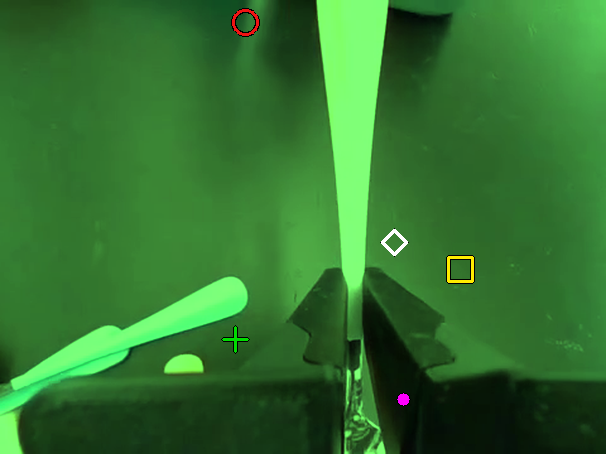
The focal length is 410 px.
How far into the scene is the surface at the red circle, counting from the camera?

About 0.240m.

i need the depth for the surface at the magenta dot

About 0.071m.

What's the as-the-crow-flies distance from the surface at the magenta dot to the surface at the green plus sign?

About 0.133m.

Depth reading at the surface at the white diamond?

About 0.219m.

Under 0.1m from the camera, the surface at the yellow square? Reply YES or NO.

NO.

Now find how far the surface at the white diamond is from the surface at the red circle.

About 0.155m.

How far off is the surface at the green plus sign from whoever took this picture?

About 0.192m.

